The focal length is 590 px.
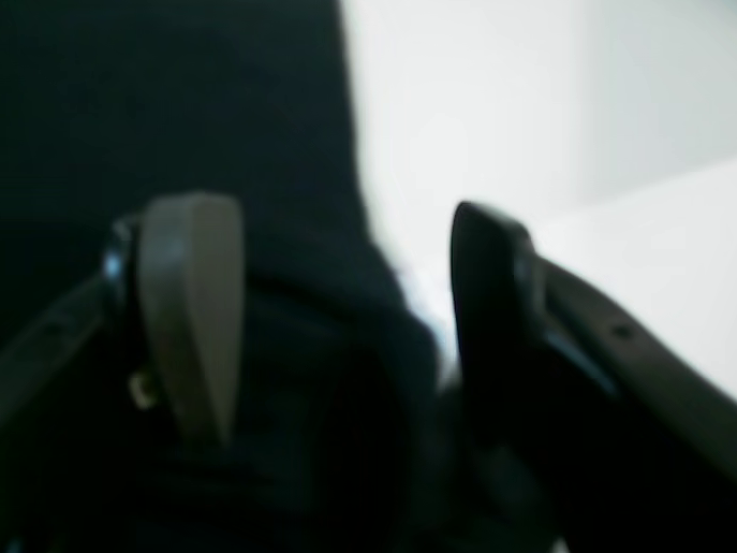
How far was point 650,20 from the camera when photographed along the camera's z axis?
0.794 ft

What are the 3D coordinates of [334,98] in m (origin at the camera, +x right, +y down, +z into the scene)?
(-0.011, -0.058, 0.192)

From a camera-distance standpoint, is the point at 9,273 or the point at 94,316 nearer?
the point at 94,316

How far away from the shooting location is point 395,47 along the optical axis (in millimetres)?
209

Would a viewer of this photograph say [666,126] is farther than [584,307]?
Yes

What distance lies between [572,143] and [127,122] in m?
0.152

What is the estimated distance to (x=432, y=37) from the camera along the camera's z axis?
21.4 cm

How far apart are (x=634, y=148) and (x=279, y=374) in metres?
0.158

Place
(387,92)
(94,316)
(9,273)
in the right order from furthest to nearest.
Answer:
(387,92) > (9,273) > (94,316)

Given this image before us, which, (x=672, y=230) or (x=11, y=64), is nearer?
(x=11, y=64)

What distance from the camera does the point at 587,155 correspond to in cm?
21.8

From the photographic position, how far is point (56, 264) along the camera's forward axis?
14.8 centimetres

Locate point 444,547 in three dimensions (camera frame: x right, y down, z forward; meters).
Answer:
(0.019, 0.069, 0.151)

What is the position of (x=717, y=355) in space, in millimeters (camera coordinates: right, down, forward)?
(122, 28, 210)

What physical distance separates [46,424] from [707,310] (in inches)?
8.47

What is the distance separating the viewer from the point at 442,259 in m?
0.194

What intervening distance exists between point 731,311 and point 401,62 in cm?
14.8

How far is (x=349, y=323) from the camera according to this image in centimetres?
16.4

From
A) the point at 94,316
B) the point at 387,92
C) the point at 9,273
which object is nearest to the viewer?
the point at 94,316

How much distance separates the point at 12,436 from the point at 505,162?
0.179 metres

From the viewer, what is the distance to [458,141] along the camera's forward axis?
0.675 ft

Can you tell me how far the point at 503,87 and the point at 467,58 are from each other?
0.055ft

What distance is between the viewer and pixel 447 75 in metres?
0.212
